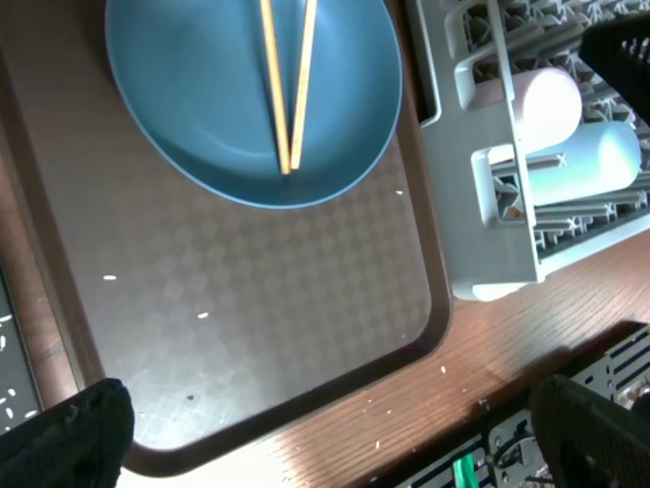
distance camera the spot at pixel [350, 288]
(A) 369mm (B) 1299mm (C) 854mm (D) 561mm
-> A
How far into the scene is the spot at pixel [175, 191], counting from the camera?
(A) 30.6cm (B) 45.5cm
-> A
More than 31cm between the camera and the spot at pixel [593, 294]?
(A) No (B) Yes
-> B
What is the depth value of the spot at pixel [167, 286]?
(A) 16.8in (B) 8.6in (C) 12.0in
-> C
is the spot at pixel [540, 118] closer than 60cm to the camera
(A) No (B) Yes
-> B
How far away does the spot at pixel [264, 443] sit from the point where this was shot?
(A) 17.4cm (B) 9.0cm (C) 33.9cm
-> C
